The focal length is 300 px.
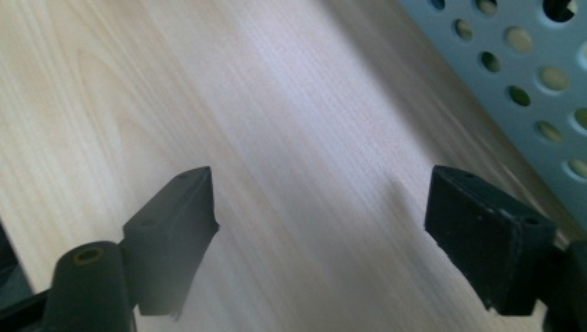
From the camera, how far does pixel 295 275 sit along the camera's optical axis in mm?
124

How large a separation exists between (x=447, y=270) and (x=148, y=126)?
142mm

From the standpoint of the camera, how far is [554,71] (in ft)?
0.278

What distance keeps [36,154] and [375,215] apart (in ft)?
0.518

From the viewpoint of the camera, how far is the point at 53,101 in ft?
0.471

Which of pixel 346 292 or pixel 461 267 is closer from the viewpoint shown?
pixel 461 267

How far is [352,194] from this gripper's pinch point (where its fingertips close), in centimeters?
2.1

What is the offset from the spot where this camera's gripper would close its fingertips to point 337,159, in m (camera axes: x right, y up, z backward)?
(0.010, 0.009, -0.016)

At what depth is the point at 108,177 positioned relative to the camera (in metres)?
0.137

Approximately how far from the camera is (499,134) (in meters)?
0.122

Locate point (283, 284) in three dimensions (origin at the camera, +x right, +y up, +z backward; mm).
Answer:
(-4, -49, -124)

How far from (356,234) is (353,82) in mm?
65

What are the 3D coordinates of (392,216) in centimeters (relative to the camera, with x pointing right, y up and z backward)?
(4.1, -2.1, -12.3)

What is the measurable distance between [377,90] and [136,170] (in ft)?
0.371

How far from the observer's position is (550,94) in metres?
0.089

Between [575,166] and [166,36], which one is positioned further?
[166,36]

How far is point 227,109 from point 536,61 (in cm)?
11.1

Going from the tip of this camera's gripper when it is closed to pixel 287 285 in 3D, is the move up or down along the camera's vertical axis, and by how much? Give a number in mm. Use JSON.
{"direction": "down", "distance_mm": 43}

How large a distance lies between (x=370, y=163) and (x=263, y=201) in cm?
4.8

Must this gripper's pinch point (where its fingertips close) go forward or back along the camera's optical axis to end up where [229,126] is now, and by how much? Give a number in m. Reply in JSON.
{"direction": "forward", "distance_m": 0.022}

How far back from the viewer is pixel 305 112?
0.433ft

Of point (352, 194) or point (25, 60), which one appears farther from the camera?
point (25, 60)

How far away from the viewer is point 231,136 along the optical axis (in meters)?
0.134

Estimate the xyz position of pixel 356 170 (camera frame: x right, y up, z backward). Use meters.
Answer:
(0.027, -0.002, -0.127)

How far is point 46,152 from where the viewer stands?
0.461 feet

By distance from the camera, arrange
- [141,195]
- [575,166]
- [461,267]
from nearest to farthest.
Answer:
[461,267] < [575,166] < [141,195]

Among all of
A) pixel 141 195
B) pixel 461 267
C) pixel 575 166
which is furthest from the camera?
pixel 141 195
